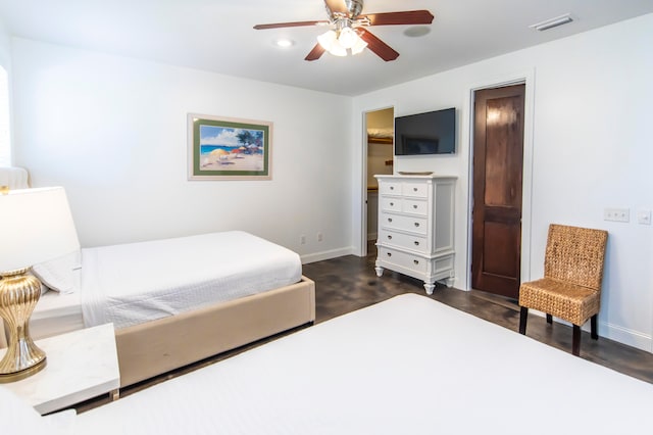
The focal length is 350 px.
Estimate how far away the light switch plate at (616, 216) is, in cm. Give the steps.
Opposite edges: (603, 214), (630, 215)
True size ≈ 20.4 cm
Size in the image = √((630 − 603)² + (215 − 214)²) = 27 px
Depth = focal length × true size / size in the image = 350 × 20.4 / 27 = 264.4 cm
